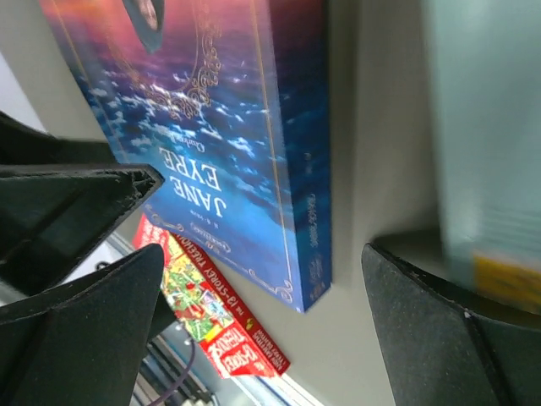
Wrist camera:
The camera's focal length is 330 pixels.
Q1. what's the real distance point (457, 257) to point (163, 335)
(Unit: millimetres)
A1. 798 mm

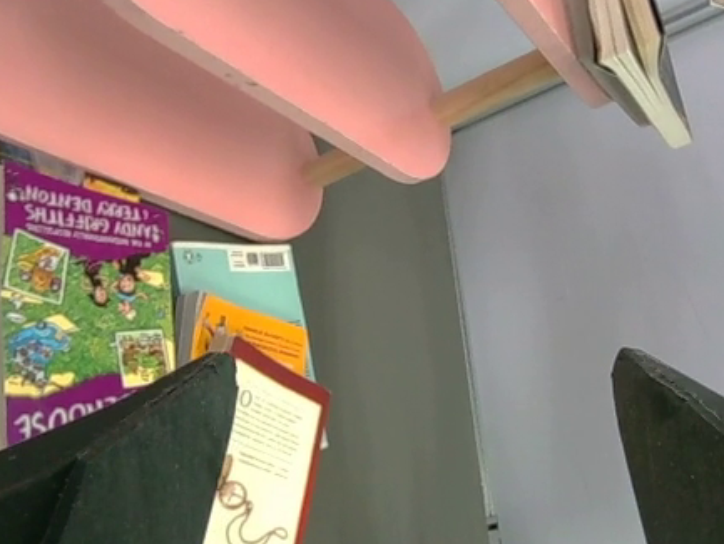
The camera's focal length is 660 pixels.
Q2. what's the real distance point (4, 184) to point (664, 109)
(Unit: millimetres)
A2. 428 mm

